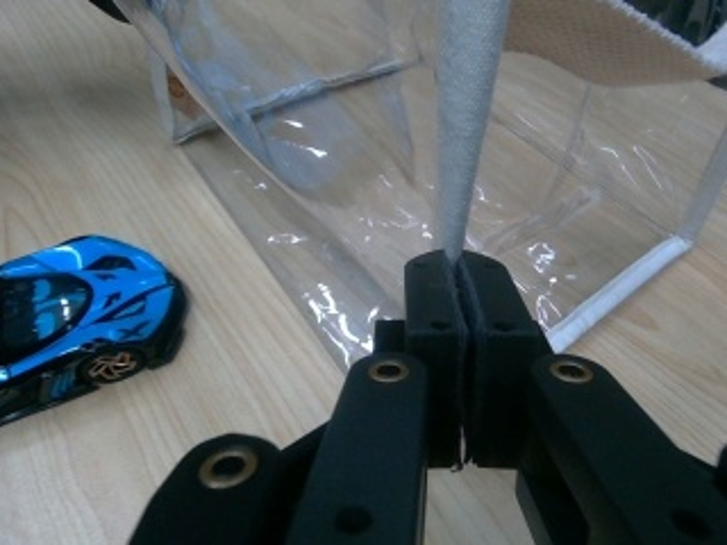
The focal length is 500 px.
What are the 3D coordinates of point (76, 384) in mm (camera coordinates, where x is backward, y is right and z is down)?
(-202, -112, 44)

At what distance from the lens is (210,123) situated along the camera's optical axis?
0.327 m

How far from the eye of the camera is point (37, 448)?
0.638 feet

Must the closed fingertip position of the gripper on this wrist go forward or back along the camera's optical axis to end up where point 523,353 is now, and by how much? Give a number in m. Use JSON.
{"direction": "back", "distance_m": 0.035}

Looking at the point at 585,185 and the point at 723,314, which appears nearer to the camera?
the point at 723,314

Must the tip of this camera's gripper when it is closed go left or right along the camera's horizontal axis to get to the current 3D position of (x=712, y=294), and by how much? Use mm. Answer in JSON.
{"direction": "right", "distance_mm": 161}

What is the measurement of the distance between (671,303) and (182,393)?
23.1 centimetres

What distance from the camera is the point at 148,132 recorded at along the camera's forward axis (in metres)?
0.326

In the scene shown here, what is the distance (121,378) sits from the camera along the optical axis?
0.211 metres

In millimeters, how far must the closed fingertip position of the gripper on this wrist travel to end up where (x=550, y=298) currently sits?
146

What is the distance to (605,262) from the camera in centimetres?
25.2

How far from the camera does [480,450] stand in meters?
0.079

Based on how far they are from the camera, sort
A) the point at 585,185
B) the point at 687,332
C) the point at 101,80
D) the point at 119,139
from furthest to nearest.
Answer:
the point at 101,80 > the point at 119,139 > the point at 585,185 > the point at 687,332

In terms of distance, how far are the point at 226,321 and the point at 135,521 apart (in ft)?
0.281

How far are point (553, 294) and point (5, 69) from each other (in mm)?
410

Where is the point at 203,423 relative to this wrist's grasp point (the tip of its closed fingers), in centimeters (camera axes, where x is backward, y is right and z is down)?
(-8.8, -8.0, 5.3)

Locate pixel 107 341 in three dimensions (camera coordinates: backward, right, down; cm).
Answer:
(-19.9, -9.9, 2.7)

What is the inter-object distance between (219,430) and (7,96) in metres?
0.302

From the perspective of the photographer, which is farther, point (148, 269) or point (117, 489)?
point (148, 269)

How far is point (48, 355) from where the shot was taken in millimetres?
194

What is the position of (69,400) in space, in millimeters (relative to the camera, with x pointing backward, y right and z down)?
(-207, -117, 52)

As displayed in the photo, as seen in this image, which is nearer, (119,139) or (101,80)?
(119,139)

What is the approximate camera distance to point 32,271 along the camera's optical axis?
217 millimetres

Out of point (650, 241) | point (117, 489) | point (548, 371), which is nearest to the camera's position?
point (548, 371)

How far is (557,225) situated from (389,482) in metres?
0.247

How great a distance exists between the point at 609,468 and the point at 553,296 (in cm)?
19.8

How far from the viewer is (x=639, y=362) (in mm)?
214
